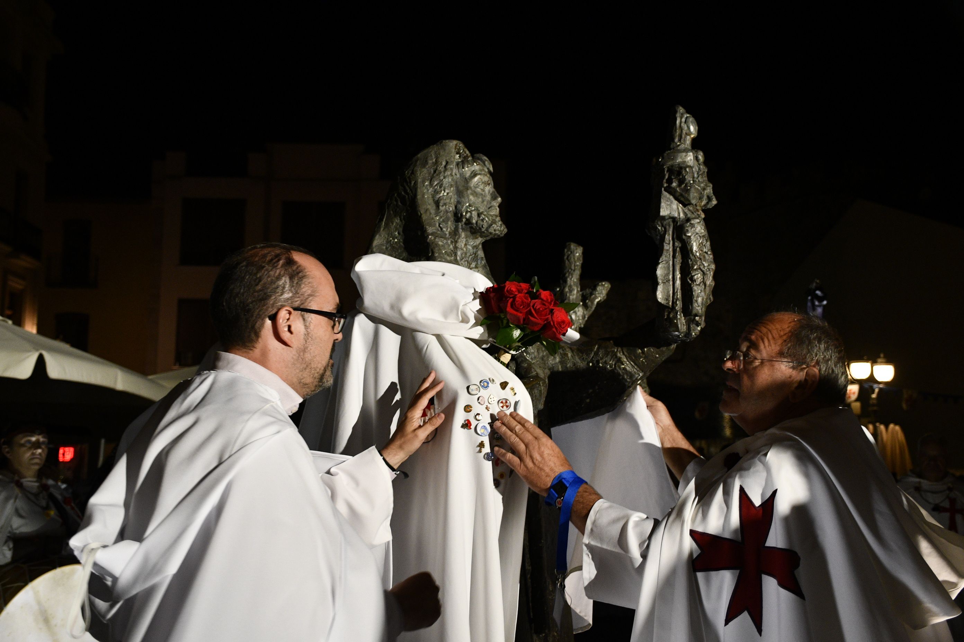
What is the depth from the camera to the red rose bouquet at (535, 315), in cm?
285.2
